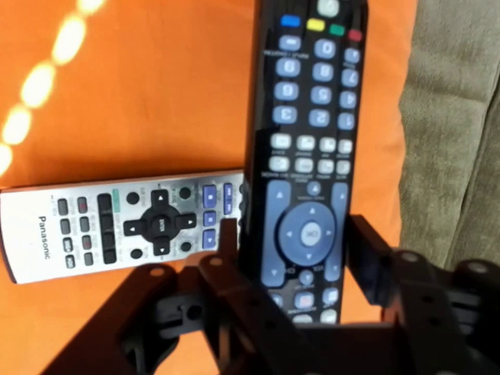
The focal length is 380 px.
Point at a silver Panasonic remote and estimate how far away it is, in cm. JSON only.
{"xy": [28, 235], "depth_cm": 18.7}
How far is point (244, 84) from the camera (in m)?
0.208
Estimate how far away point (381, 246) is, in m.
0.135
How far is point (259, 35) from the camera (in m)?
0.146
